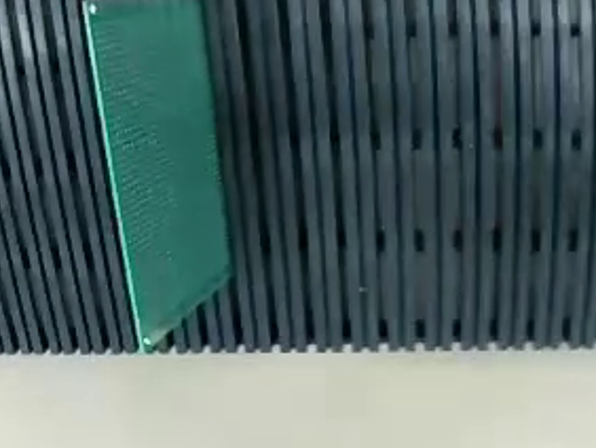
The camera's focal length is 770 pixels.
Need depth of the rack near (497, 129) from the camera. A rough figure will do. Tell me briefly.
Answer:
That's 12 inches.
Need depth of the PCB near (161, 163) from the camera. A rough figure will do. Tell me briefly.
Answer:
That's 11 inches.
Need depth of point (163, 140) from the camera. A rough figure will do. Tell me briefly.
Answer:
That's 11 inches.
